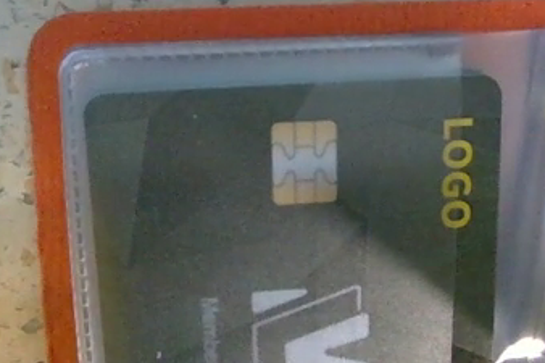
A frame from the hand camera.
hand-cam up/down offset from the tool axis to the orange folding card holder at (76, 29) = 4.1 cm up
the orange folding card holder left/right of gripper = Left
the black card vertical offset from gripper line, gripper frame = 1.7 cm up
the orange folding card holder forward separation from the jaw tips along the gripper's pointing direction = 1.5 cm
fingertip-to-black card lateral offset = 0.6 cm to the right
